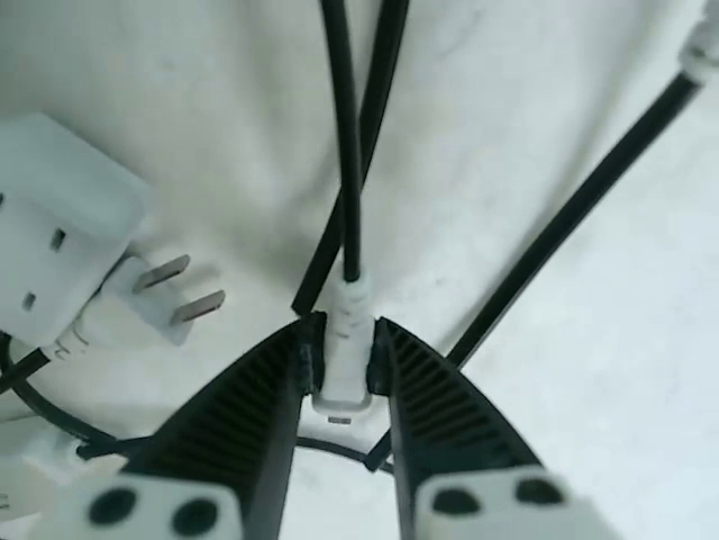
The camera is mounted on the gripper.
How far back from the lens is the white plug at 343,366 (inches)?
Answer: 4.8 inches
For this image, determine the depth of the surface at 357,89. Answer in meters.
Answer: 0.097 meters
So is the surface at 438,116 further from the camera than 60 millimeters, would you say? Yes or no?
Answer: Yes
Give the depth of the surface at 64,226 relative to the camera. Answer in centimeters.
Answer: 9.5 centimeters
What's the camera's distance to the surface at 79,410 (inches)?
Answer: 6.5 inches
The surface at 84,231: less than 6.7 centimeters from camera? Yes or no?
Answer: No
